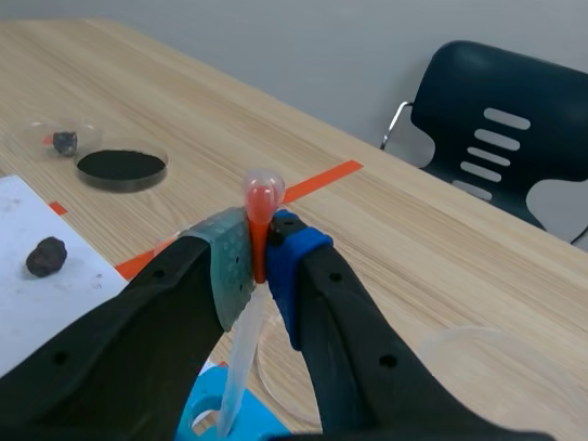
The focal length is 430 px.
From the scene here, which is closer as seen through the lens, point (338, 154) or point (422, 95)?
point (338, 154)

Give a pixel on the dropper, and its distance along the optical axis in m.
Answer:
(259,202), 0.115 m

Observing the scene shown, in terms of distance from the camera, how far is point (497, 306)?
1.207 ft

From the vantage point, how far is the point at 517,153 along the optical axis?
105.1 cm

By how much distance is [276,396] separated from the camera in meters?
0.261

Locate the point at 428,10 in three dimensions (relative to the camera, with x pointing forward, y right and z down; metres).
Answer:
(1.006, 0.324, -0.507)

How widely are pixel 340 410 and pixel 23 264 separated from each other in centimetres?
31.4

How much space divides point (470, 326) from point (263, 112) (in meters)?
0.414

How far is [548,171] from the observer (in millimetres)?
1029

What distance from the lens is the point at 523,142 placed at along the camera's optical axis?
3.372 feet

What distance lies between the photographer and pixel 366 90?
45.21 inches

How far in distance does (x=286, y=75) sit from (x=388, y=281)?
92.9 centimetres

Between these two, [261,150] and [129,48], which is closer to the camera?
[261,150]

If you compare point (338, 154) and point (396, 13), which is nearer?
point (338, 154)

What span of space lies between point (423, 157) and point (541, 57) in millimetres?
373

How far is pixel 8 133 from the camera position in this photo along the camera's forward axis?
0.448 m

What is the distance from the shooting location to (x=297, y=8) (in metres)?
1.068

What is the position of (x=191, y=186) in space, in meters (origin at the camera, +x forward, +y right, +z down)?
(0.429, -0.104, -0.034)
